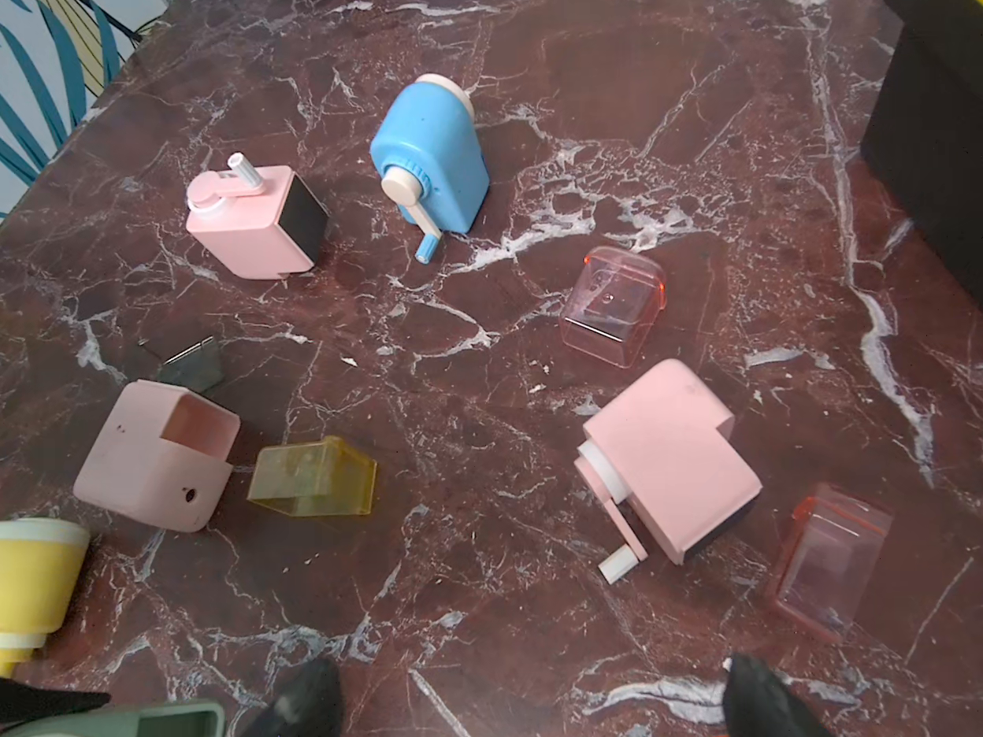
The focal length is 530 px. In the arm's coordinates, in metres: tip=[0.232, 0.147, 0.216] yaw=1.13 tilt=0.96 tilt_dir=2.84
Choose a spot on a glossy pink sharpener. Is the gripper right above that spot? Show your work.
Glossy pink sharpener: pixel (156, 472)
Where the gripper would land: (608, 684)
Error right in the image ≈ -0.260 m
Error up in the image ≈ 0.102 m
Image right, in the arm's axes = (cos(yaw), sin(yaw)) = (cos(1.13), sin(1.13)) = (0.427, 0.904)
Image up, in the arm's axes = (-sin(yaw), cos(yaw)) = (-0.904, 0.427)
Move = error right × image right + error up × image up = -0.260 × (0.427, 0.904) + 0.102 × (-0.904, 0.427) = (-0.203, -0.191) m
Target = tip + move = (0.232, 0.147) + (-0.203, -0.191) = (0.029, -0.044) m
Distance to move = √((-0.203)² + (-0.191)²) = 0.279 m
Lined up (within 0.02 m)? 0.279 ≥ 0.02, so no
